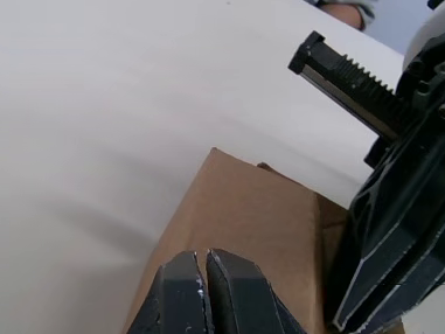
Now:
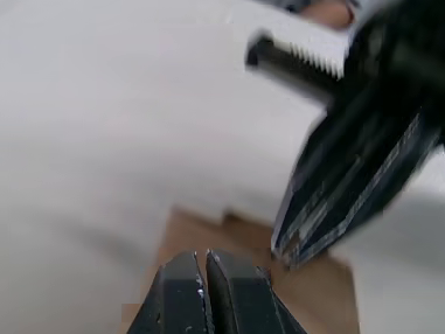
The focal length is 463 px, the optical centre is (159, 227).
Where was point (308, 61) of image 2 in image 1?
moved
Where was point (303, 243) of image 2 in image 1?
moved
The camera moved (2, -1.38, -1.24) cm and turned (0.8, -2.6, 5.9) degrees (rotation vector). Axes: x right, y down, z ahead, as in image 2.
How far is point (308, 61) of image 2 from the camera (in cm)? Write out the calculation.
Same point in image 1: it moved, so can't triangulate
Depth: about 16.1 cm
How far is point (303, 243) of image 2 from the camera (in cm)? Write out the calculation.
Same point in image 1: it moved, so can't triangulate
Depth: about 11.3 cm
